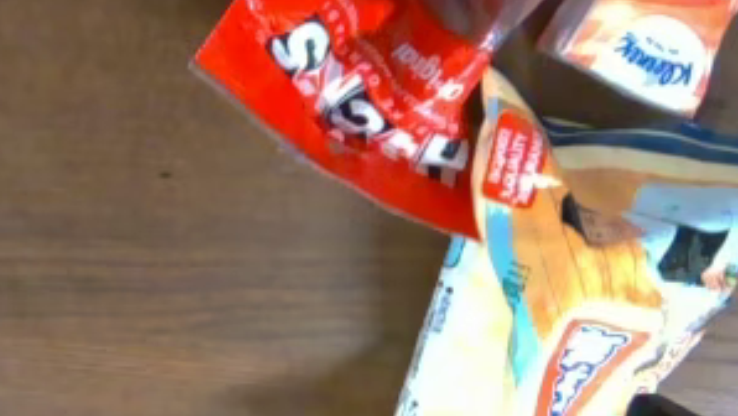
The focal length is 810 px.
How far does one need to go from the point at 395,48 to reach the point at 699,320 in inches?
5.22

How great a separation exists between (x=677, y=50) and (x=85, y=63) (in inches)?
7.85

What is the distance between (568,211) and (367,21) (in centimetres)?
8.4

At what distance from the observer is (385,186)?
0.860 ft

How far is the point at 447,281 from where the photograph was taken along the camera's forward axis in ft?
0.993

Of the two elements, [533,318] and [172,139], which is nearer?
[533,318]

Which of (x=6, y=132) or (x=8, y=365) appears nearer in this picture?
(x=6, y=132)

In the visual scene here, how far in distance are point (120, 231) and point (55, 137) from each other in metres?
0.042

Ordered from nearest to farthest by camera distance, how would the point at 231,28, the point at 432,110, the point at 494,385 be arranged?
the point at 231,28 < the point at 432,110 < the point at 494,385

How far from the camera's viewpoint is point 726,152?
27.8 centimetres

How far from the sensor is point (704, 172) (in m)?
0.273

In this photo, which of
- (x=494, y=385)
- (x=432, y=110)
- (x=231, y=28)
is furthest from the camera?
(x=494, y=385)

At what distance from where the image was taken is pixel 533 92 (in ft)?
1.009

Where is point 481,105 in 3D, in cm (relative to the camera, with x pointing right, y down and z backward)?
(3.5, -3.3, -26.5)

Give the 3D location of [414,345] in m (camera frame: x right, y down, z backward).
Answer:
(0.016, 0.053, -0.322)

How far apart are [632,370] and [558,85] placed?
104 millimetres

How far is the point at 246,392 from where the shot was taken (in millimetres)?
314

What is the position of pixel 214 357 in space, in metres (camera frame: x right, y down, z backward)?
(-0.060, 0.058, -0.308)

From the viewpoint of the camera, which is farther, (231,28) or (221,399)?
(221,399)

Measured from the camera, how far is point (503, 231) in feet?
0.828

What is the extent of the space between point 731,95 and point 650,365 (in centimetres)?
11.2

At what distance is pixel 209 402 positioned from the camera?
31.2 cm

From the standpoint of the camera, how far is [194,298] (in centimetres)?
30.0
